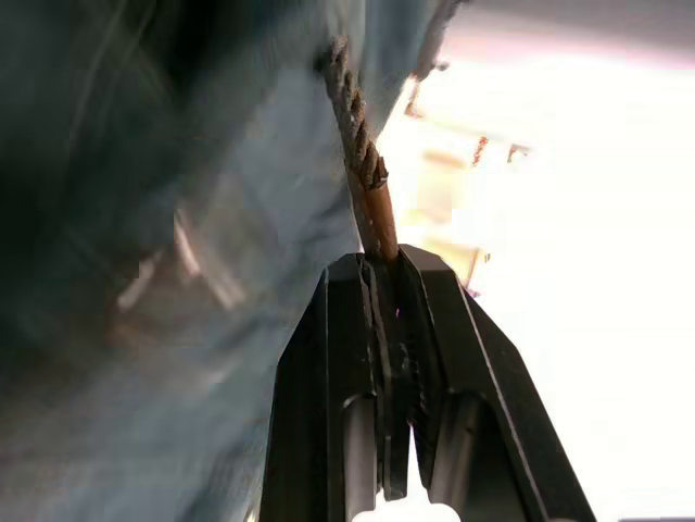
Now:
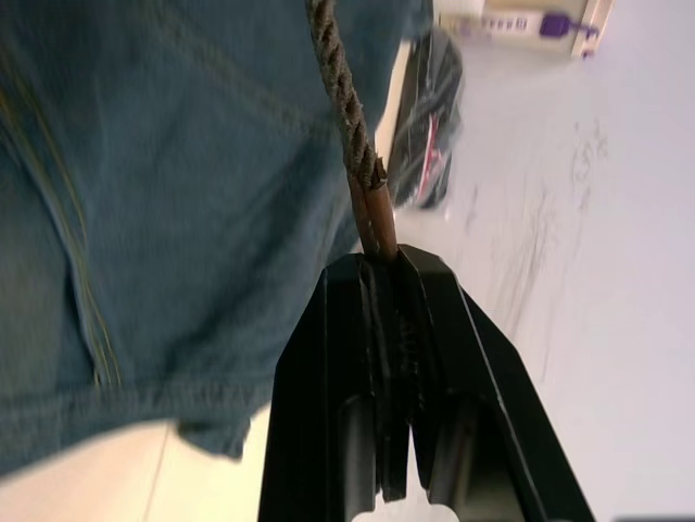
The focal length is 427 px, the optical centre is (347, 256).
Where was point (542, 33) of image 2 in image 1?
hidden
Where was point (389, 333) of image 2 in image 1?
on the gripper
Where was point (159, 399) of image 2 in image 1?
out of view
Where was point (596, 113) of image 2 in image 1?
hidden
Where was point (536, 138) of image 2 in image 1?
hidden
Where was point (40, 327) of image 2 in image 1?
out of view
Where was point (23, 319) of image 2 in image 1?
out of view
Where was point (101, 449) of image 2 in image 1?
out of view
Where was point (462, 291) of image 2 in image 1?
on the gripper
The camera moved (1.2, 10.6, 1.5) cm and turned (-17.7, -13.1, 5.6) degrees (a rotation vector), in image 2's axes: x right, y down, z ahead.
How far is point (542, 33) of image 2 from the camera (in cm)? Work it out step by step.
In image 1: hidden, so can't triangulate
Estimated depth ≈ 49.3 cm
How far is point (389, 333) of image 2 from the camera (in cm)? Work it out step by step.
In image 1: it moves with the camera, so can't triangulate
Estimated depth ≈ 7.0 cm
